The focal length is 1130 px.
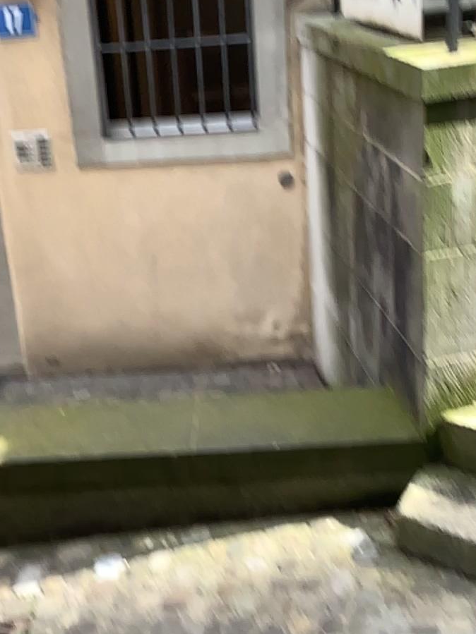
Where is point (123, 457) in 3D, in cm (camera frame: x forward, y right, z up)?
(385, -39, -48)

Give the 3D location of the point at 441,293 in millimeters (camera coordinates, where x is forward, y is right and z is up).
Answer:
(3657, 648, 73)

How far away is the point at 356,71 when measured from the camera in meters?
3.85

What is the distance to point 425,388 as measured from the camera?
3.80 m

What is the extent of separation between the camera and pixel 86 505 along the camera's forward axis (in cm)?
385

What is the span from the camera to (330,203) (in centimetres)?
418

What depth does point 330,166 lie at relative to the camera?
415 centimetres

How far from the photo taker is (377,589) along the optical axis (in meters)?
3.34

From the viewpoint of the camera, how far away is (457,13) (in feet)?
12.5

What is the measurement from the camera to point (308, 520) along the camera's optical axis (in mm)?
3752

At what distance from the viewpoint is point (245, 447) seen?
12.6ft

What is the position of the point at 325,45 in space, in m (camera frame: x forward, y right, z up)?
(4.02, 0.30, 0.94)
